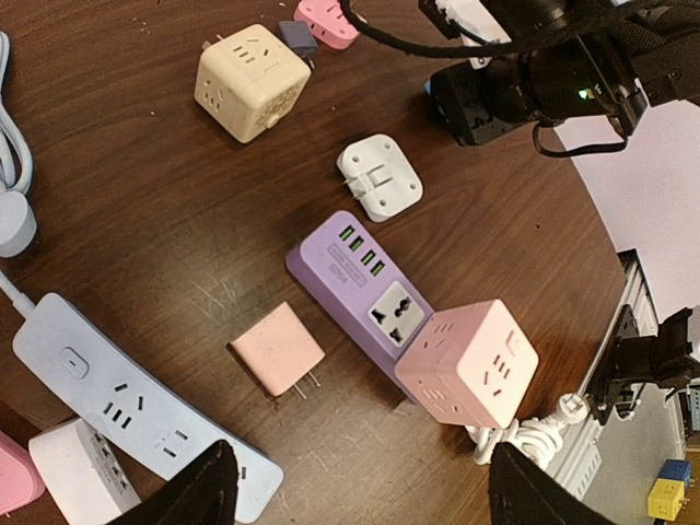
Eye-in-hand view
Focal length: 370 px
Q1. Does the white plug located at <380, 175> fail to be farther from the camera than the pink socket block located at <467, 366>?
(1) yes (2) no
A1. 2

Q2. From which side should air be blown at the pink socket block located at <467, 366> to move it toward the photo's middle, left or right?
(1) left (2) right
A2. 2

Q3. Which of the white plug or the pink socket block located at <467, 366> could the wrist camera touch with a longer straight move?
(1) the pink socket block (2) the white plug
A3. 2

